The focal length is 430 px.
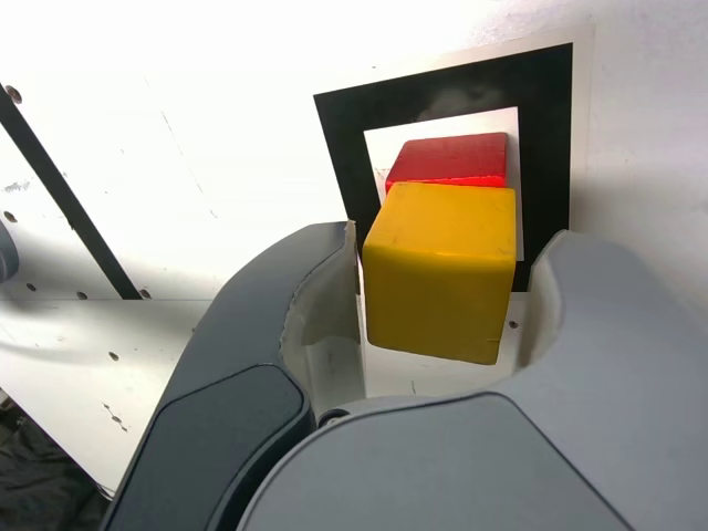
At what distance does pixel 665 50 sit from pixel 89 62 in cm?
23.6

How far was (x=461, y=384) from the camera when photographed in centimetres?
25.8

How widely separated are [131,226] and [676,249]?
0.917 feet

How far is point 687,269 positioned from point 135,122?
26.0 centimetres

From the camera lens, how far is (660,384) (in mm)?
63

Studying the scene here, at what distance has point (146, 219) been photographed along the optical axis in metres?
0.253

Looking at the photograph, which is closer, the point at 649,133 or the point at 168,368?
the point at 649,133

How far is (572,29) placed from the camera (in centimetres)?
14.1

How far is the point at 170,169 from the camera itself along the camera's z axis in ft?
0.741

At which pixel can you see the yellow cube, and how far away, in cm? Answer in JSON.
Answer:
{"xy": [440, 271], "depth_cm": 11.5}

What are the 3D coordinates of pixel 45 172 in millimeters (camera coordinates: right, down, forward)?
(-182, -56, 255)

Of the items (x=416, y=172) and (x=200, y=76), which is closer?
(x=416, y=172)

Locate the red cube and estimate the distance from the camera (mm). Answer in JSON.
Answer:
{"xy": [451, 160], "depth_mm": 154}

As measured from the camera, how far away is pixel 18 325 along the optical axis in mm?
382

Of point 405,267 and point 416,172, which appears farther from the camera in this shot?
point 416,172

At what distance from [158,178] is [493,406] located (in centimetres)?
22.2

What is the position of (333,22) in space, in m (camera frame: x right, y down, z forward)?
(-0.006, -0.092, 0.161)

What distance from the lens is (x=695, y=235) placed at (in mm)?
168

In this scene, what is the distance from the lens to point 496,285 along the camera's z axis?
111 mm
